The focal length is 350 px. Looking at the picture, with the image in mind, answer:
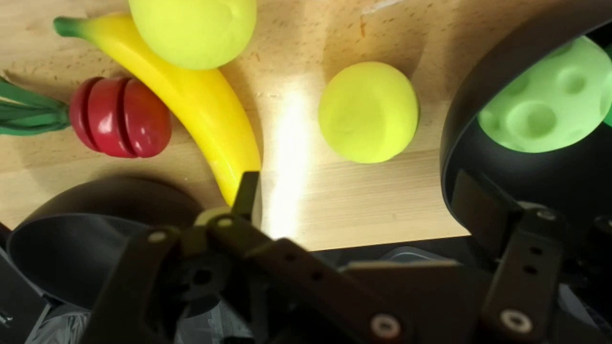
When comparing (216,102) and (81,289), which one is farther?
(81,289)

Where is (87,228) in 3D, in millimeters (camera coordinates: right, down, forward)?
(-214, 53, 343)

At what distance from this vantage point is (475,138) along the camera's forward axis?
0.25 meters

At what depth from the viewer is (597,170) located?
0.833 feet

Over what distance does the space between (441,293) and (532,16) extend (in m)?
0.18

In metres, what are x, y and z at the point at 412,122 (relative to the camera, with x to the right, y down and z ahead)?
(0.057, -0.028, 0.190)

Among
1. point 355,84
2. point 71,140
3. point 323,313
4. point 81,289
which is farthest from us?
point 81,289

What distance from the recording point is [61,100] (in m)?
0.25

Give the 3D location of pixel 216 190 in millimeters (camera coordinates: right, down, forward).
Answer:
(-78, 14, 302)

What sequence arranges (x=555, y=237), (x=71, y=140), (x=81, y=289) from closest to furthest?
(x=555, y=237)
(x=71, y=140)
(x=81, y=289)

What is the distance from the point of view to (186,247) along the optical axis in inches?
4.07

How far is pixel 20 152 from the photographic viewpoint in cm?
28.7

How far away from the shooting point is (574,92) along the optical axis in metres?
0.17

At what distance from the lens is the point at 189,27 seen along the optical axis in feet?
0.52

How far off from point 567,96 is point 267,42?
6.50 inches

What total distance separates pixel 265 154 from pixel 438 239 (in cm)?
18.1

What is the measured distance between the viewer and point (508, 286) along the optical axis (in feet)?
0.25

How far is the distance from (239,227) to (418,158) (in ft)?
0.64

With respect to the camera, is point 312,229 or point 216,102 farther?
point 312,229

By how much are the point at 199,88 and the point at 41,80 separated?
0.420ft

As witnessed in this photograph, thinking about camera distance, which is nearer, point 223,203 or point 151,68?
point 151,68

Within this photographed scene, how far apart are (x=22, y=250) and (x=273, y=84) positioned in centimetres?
26.5

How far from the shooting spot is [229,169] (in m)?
0.23
